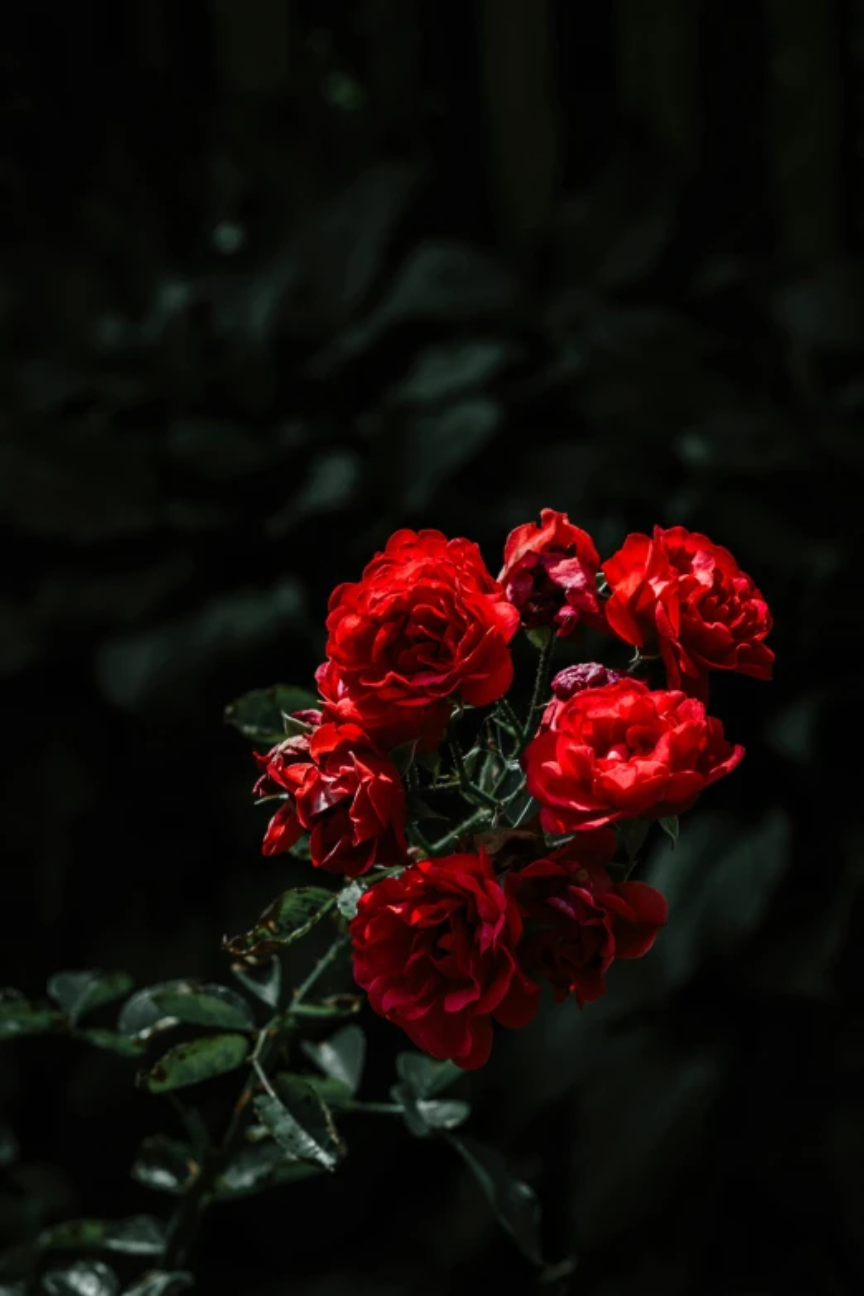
The distance from the camera to the green leaf at pixel (505, 1195) is 0.714 m.
The estimated distance from the point at (604, 705) to the green leaf at pixel (505, 1195) is 0.204 m.
The red rose at pixel (444, 955) is at a depth of 0.597 m.
The distance from the camera to the point at (613, 896) is 0.591 m.
